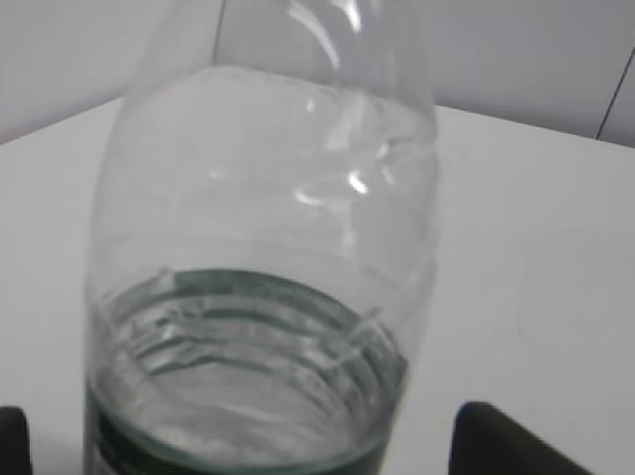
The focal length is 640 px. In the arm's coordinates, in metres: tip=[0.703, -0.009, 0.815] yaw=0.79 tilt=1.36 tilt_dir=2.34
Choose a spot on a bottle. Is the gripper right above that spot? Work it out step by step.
Bottle: at (262, 244)
Going straight down, the gripper lands: below the image
Offset right in the image ~ 0.024 m
Offset up in the image ~ 0.209 m
Image right, in the arm's axes = (cos(yaw), sin(yaw)) = (cos(0.79), sin(0.79)) = (0.704, 0.710)
Image up, in the arm's axes = (-sin(yaw), cos(yaw)) = (-0.710, 0.704)
Move = offset right * image right + offset up * image up = 0.024 * (0.704, 0.710) + 0.209 * (-0.710, 0.704) = (-0.131, 0.164) m
Target = tip + move = (0.703, -0.009) + (-0.131, 0.164) = (0.572, 0.155) m
Length of the move = sqrt((-0.131)**2 + 0.164**2) = 0.210 m
Lined up (within 0.02 m)? 0.210 >= 0.02, so no
